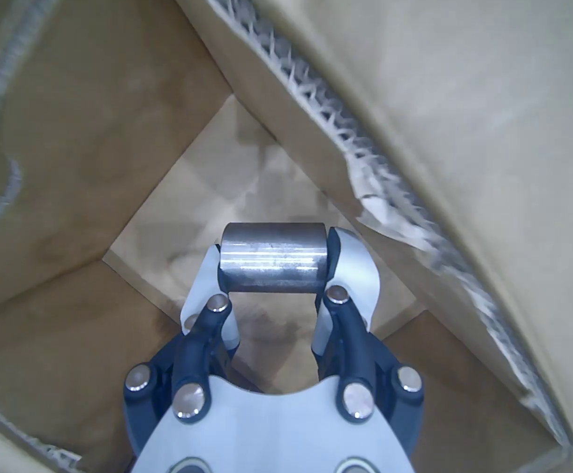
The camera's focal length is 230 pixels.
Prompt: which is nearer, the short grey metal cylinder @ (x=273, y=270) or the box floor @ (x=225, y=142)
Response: the short grey metal cylinder

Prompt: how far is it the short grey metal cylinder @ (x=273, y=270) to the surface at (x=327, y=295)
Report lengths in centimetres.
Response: 3.3 cm

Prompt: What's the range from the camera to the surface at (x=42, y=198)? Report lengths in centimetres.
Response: 11.0 cm

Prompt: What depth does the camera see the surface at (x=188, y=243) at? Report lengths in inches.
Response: 9.2 in

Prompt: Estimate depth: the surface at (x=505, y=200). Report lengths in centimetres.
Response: 5.4 cm

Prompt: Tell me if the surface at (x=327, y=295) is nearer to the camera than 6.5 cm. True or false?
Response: false

